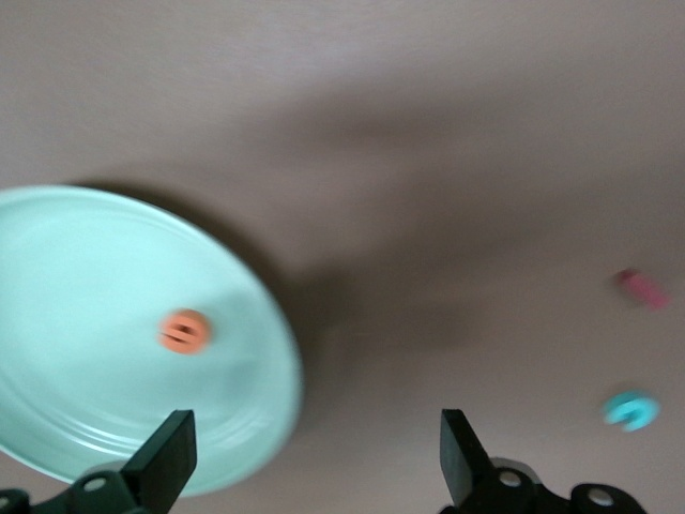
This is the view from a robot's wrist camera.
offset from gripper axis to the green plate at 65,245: left 13.2 centimeters / up 6.6 centimeters
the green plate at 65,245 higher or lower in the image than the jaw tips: higher
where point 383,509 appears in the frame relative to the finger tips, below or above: below
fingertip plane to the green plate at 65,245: 5.0 centimeters
